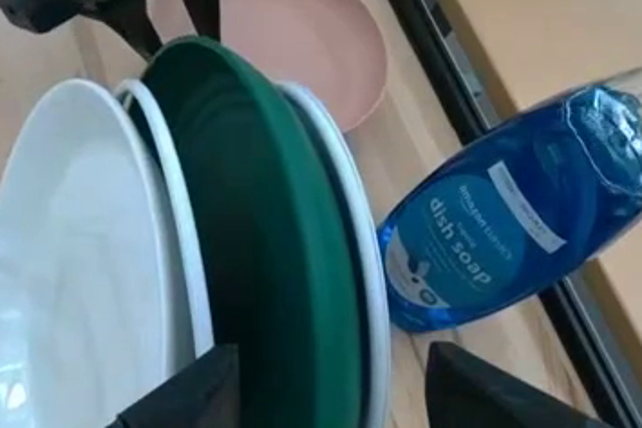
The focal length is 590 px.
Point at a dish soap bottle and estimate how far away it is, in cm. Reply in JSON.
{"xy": [554, 208], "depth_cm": 30.7}
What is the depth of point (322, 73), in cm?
51.6
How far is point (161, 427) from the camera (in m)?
0.073
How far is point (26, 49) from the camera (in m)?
0.439
